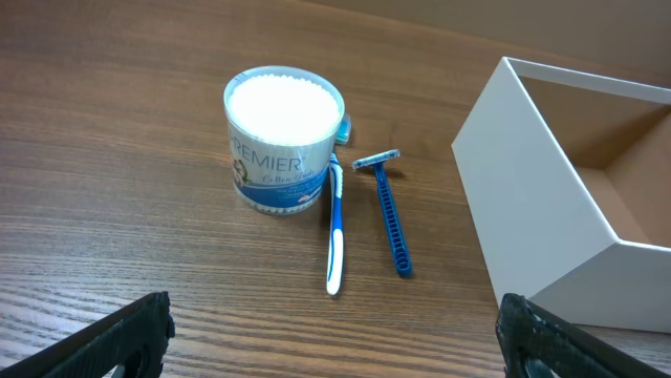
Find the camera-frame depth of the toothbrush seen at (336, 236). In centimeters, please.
24.5 centimeters.
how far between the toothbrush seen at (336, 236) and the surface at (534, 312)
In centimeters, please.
17.2 centimeters.
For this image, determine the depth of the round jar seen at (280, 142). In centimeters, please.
20.6 centimeters.
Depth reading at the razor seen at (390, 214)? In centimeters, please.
27.1 centimeters.
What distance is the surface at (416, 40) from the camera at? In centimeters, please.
51.7 centimeters.
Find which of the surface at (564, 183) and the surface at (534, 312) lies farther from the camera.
The surface at (564, 183).
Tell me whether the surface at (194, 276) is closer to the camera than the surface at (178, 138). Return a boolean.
True
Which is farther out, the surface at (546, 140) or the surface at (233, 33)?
The surface at (233, 33).
